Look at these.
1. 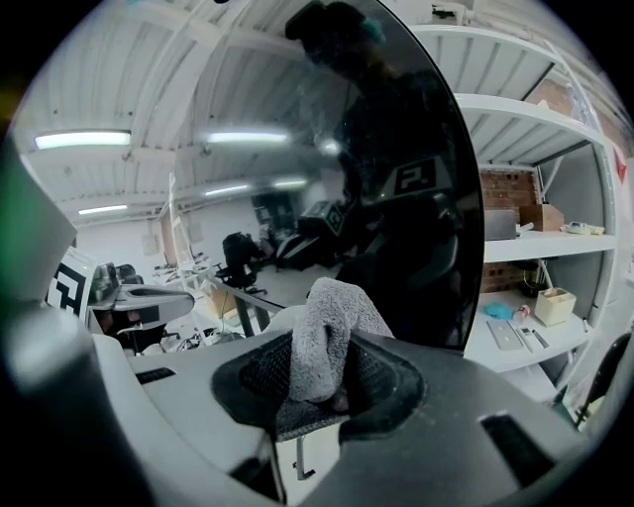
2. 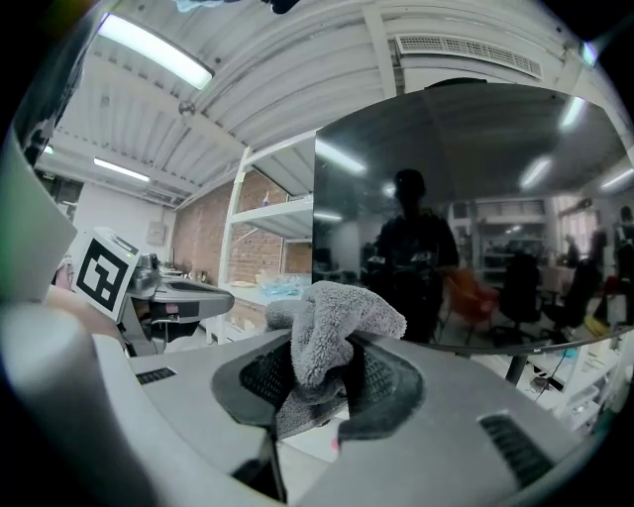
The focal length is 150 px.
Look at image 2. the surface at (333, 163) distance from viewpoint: 45 centimetres
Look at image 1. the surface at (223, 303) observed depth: 104 centimetres
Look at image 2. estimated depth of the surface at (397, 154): 33 centimetres
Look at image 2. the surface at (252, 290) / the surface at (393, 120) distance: 90 centimetres
